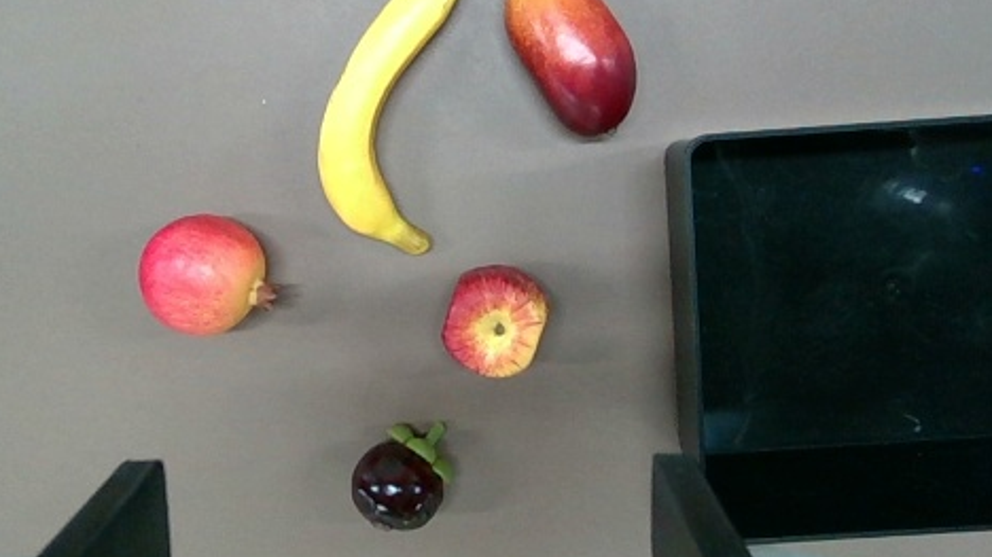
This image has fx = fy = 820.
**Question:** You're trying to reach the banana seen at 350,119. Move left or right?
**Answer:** It's left for the banana seen at 350,119.

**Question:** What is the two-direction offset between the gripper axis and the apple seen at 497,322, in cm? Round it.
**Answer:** In the gripper frame, pointing the fingers straight at the apple seen at 497,322 calls for a shift of 3 cm right and 6 cm down.

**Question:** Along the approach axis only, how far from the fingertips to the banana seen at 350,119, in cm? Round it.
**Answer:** The banana seen at 350,119 is 36 cm ahead.

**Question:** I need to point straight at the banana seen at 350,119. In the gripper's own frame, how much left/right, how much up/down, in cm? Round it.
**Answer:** Move the gripper 6 cm left and 6 cm up.

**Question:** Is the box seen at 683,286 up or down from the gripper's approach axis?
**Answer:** For pointing at the box seen at 683,286, the required vertical shift in the gripper's frame is down.

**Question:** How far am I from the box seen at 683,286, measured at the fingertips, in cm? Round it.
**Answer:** 36 cm.

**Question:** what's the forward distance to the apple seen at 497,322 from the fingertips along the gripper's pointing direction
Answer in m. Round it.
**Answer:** 0.33 m along the approach axis.

